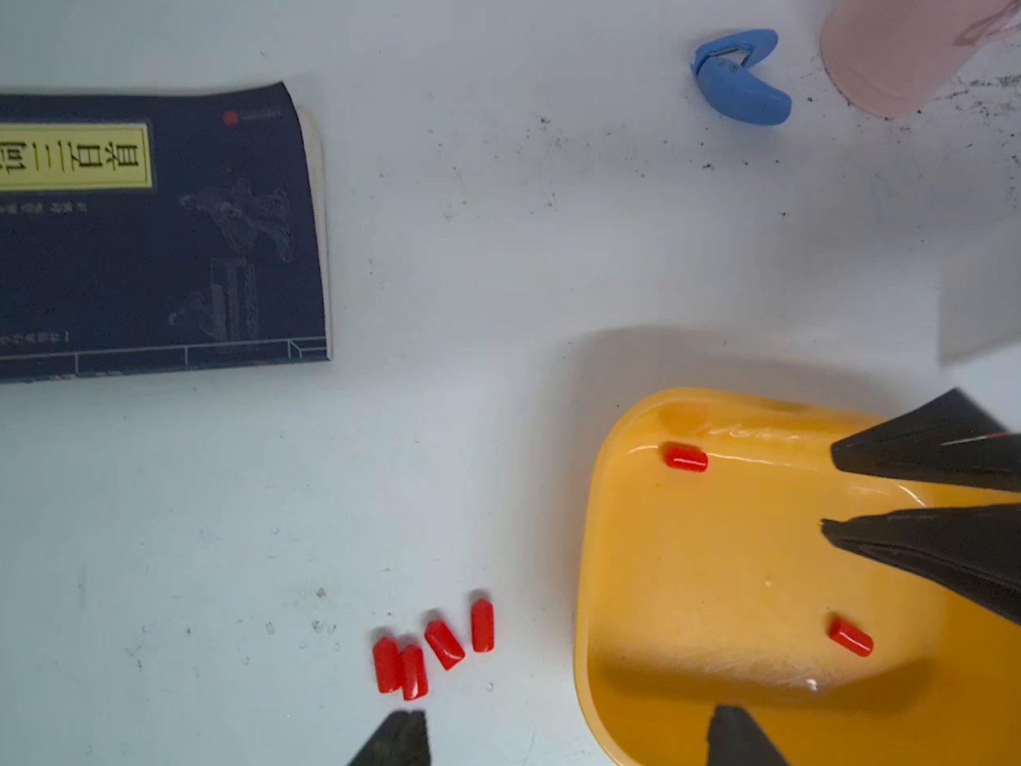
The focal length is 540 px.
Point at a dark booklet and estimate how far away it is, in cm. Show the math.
Location: (119, 223)
Opposite edges: (105, 94), (124, 373)
Size in pixels = sqrt((124 - 105)**2 + (373 - 94)**2) = 280 px
True size ~ 13.3 cm
Depth = focal length * true size / size in pixels = 540 * 13.3 / 280 = 25.6 cm
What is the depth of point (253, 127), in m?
0.279
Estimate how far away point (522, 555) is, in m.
0.293
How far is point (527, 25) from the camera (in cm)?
34.6
